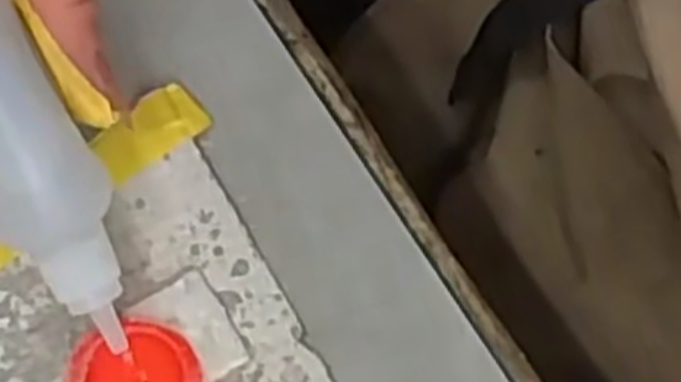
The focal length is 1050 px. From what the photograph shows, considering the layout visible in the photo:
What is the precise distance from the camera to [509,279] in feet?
1.405

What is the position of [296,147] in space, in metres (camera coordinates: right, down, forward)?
(-0.011, -0.010, 0.256)

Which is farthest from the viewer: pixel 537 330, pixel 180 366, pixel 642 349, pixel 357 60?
pixel 357 60

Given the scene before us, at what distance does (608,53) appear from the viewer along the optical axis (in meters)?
0.377

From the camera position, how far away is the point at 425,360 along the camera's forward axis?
0.244 metres

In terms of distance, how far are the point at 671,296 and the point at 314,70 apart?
16.2cm

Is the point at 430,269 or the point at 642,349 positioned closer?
the point at 430,269

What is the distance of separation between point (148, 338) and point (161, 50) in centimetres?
7.4

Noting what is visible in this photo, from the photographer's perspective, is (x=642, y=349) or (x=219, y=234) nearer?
(x=219, y=234)

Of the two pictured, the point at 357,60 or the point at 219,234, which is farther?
the point at 357,60

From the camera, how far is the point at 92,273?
0.759 ft

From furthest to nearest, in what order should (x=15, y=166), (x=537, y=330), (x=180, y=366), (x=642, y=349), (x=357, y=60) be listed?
(x=357, y=60) > (x=537, y=330) > (x=642, y=349) > (x=180, y=366) > (x=15, y=166)

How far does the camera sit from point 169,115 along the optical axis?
0.843 feet

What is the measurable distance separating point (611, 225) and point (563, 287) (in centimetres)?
2.8

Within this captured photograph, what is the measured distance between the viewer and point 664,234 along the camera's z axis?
0.357m

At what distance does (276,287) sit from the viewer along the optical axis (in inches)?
9.73

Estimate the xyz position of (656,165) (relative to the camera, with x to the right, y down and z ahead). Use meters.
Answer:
(0.109, -0.009, 0.359)

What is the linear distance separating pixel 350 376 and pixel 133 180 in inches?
2.77

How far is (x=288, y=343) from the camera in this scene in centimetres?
24.4

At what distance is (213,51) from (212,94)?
13 mm

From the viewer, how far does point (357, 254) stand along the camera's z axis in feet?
0.816

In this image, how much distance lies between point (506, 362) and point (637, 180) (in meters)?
0.140

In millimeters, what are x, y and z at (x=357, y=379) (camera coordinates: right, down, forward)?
(4, 44, 243)
